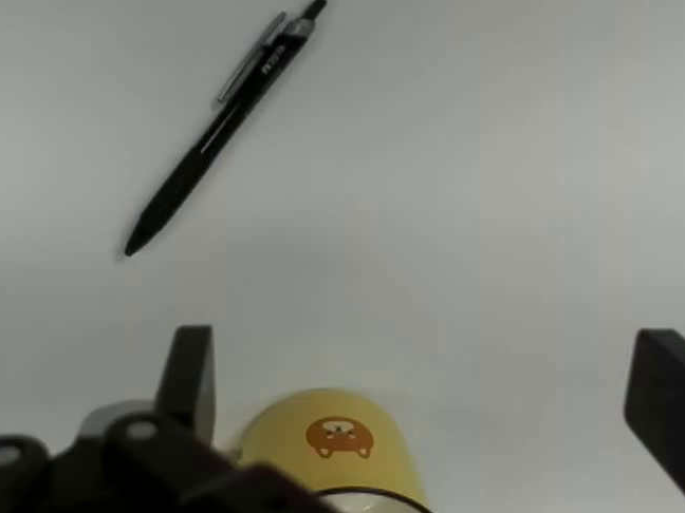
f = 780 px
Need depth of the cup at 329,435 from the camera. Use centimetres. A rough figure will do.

34 centimetres

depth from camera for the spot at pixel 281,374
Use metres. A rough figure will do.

0.38 metres

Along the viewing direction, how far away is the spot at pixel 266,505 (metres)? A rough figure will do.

0.09 metres

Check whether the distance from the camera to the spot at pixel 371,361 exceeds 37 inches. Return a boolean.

false

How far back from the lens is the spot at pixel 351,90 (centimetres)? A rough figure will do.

33 centimetres

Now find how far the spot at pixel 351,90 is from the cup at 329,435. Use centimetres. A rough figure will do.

15 centimetres

